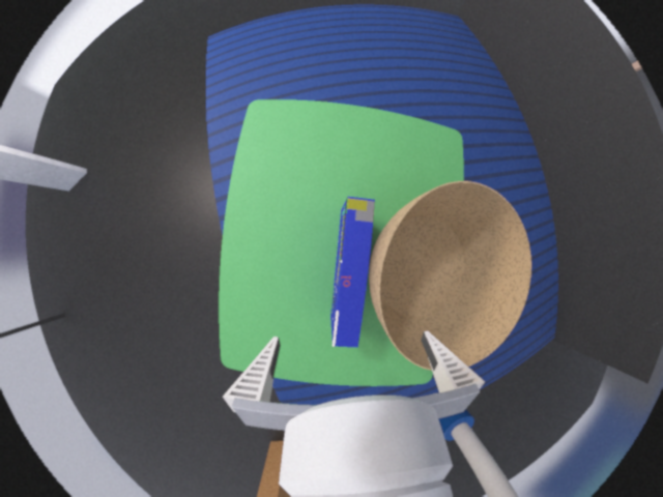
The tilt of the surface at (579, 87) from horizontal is 90 degrees.
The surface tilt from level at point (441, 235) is 0 degrees.
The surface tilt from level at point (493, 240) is 81 degrees.
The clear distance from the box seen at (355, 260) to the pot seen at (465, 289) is 0.5 cm.
